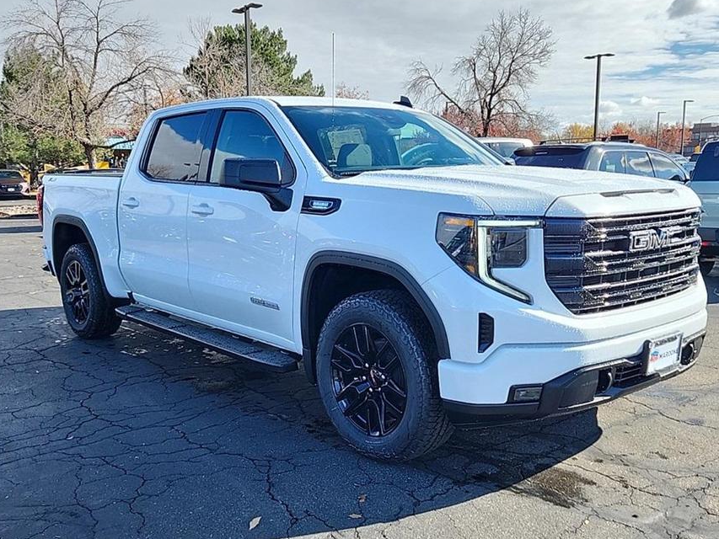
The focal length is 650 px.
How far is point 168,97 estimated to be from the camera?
23584 millimetres

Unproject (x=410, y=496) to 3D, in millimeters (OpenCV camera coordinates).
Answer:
(261, 1150, 3300)

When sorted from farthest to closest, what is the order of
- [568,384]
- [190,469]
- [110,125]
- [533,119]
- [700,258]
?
1. [533,119]
2. [110,125]
3. [700,258]
4. [190,469]
5. [568,384]

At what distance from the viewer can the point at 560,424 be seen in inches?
165

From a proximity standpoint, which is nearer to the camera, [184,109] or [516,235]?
[516,235]

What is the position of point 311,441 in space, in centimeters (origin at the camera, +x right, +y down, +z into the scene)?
(-29, 105, 399)

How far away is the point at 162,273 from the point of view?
16.9 feet

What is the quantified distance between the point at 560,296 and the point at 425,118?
2.47m

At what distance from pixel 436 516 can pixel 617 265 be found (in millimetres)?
1513

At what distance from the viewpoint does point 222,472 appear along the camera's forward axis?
11.8 ft

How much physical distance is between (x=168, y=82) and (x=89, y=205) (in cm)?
1907

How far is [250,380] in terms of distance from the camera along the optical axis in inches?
204

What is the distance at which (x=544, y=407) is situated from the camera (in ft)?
10.1

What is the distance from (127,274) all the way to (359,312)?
9.47 ft

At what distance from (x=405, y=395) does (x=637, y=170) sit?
695 cm

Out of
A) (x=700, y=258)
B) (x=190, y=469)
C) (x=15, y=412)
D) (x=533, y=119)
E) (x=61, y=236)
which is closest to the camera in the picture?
(x=190, y=469)

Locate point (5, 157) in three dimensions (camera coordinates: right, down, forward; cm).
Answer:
(-2107, -670, 3903)

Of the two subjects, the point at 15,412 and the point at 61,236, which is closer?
the point at 15,412

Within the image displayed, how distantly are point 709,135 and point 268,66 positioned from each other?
68164 mm

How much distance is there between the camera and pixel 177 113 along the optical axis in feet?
17.3

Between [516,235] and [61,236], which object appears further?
[61,236]

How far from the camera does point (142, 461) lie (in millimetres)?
3761

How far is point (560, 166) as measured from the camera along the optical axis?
847 centimetres
